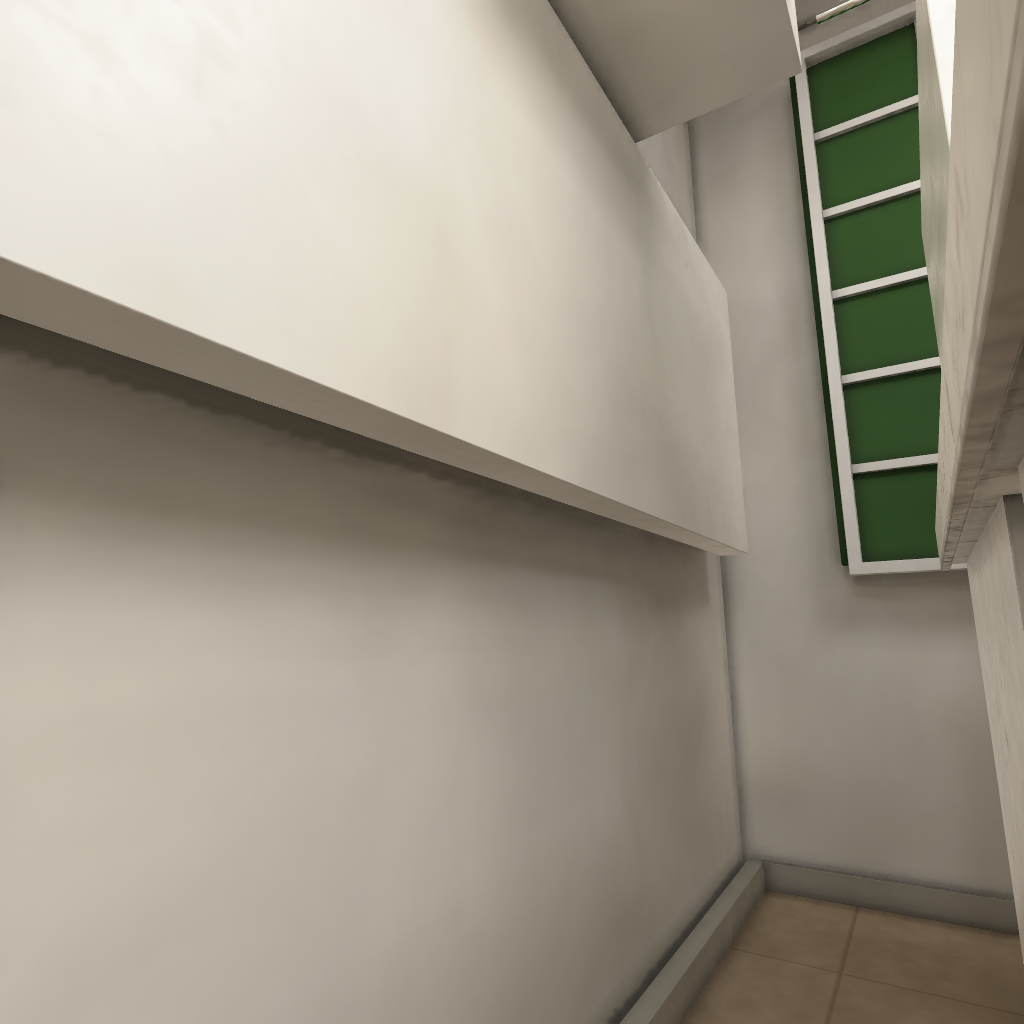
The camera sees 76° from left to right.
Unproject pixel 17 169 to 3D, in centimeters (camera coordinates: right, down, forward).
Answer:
(-26.2, -18.2, 34.9)

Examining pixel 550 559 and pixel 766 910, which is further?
pixel 766 910

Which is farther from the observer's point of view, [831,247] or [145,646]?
[831,247]

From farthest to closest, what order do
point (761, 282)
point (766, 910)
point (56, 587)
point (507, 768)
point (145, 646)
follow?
point (761, 282), point (766, 910), point (507, 768), point (145, 646), point (56, 587)

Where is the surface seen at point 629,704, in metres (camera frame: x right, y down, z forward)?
(0.228, 0.374, 1.280)

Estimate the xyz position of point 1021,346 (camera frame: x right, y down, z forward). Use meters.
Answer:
(0.193, -0.063, 0.250)

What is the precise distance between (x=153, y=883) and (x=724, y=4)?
1.33m

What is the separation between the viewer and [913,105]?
180.1 cm

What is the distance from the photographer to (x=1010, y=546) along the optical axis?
578 mm

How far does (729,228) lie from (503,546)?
5.434 ft

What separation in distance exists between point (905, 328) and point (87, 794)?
77.76 inches

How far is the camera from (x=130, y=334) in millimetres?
424

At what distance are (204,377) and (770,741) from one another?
179.3 centimetres

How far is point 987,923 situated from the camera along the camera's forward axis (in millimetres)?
1511

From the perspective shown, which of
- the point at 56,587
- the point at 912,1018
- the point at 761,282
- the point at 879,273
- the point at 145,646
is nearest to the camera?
the point at 56,587

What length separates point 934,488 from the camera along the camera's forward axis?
5.431 ft

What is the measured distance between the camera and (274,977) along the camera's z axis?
0.57 m

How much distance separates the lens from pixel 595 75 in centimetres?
114.7

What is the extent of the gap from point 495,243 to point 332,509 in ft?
1.20

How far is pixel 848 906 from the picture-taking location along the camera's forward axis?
164.9 cm

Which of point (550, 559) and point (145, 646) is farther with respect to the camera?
point (550, 559)

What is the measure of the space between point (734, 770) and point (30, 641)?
5.956ft

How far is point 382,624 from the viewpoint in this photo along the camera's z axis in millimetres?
728
